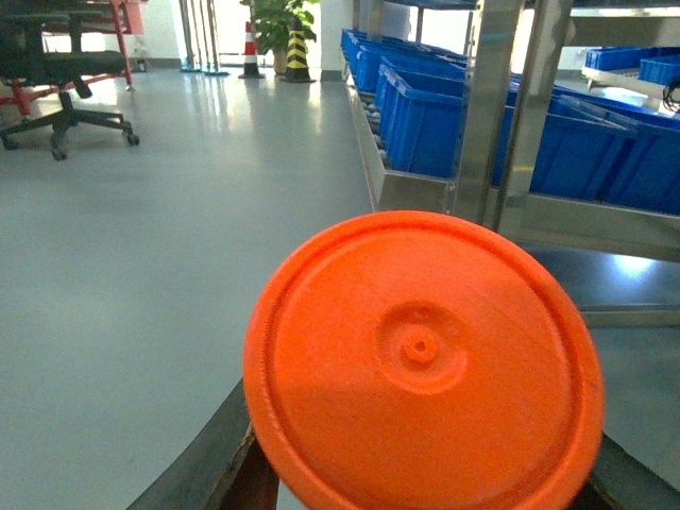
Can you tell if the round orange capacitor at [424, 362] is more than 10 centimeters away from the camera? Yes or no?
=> no
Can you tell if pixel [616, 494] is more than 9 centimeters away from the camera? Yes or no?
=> no
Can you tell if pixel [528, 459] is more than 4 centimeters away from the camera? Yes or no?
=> yes
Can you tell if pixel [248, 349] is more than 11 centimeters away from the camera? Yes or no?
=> no
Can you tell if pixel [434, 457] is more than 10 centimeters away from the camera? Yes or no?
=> no
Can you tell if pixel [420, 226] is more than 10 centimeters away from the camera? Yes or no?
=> no
